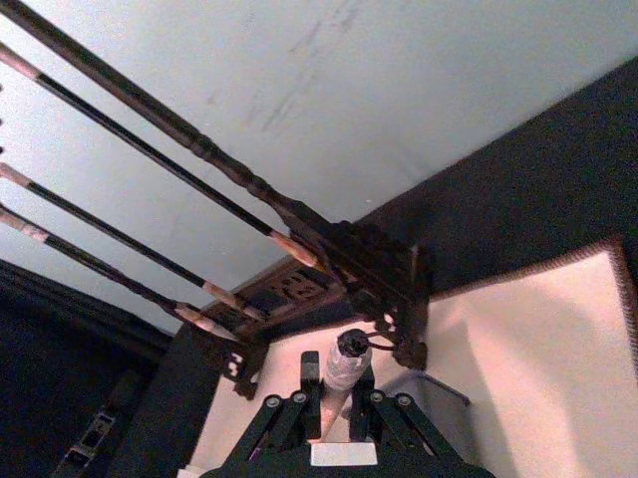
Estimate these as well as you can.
Operator: Which of the spot at pixel x=464, y=58 and the spot at pixel x=469, y=164 is the camera farther from?
Robot: The spot at pixel x=469, y=164.
Operator: is the spot at pixel x=391, y=40 more distant from the lens than the spot at pixel x=119, y=189
(yes/no)
Robot: No.
Operator: Looking at this photo, what's the depth of the spot at pixel x=274, y=165? Write numbers in words.
Robot: Forty-six centimetres.
Operator: From the camera, how far is the spot at pixel x=316, y=200? Write numbers in words.
Robot: Forty-nine centimetres.
Operator: From this vantage point, how far off is the spot at pixel x=216, y=112? Write numbers in words.
Robot: Forty-two centimetres.
Operator: Any idea how far the spot at pixel x=216, y=112 is from the spot at pixel x=274, y=165? Write numbers in words.
Robot: Nine centimetres.
